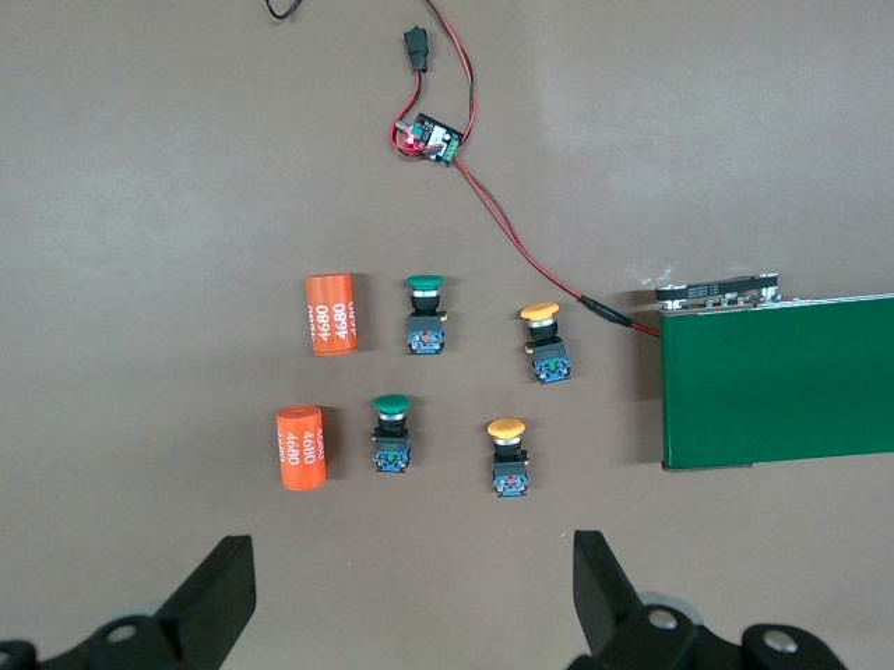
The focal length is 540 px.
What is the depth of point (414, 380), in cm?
58.7
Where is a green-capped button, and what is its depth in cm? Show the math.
Position in the image: (389, 405)
Edge pixels: (373, 405), (408, 405)
Span in pixels = 408 − 373 = 35 px
Actual span ≈ 3.6 cm
Depth = focal length × actual span / span in pixels = 540 × 3.6 / 35 = 55.5 cm
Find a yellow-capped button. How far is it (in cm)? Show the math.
Position in the image: (504, 429)
Edge pixels: (488, 428), (524, 428)
Span in pixels = 524 − 488 = 36 px
Actual span ≈ 3.8 cm
Depth = focal length × actual span / span in pixels = 540 × 3.8 / 36 = 57.0 cm
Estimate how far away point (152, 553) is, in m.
0.636
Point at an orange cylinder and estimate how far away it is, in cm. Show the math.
Position in the image: (330, 292)
Edge pixels: (327, 274), (335, 354)
Span in pixels = √((335 − 327)² + (354 − 274)²) = 80 px
Actual span ≈ 8.1 cm
Depth = focal length × actual span / span in pixels = 540 × 8.1 / 80 = 54.7 cm
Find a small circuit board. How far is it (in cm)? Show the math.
Position in the image: (429, 136)
Edge pixels: (409, 128), (455, 151)
Span in pixels = √((455 − 409)² + (151 − 128)²) = 51 px
Actual span ≈ 5.0 cm
Depth = focal length × actual span / span in pixels = 540 × 5.0 / 51 = 52.9 cm
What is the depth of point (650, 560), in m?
0.611
